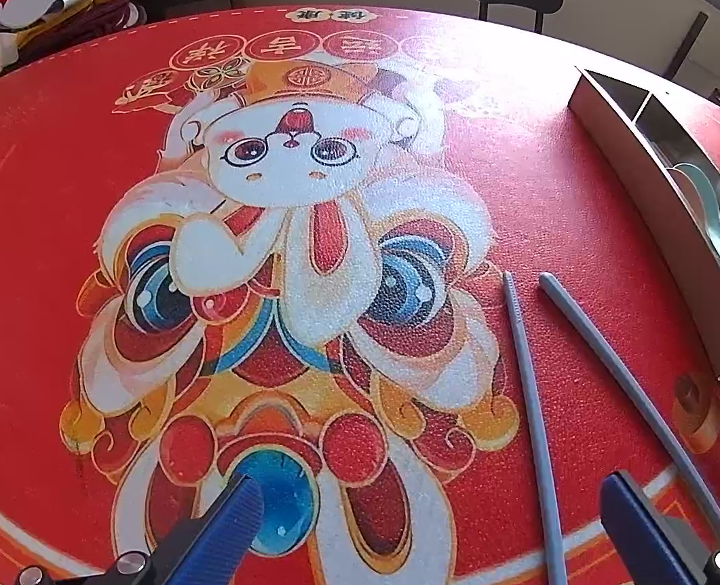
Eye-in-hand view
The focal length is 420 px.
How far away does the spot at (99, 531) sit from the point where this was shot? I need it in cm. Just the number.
12.1
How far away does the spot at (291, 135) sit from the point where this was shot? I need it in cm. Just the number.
25.3
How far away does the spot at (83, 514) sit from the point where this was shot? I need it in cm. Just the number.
12.4
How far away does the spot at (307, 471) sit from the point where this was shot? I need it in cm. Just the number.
14.2
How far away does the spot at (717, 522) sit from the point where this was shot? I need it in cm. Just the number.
12.0
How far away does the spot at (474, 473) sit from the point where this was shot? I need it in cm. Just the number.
14.3
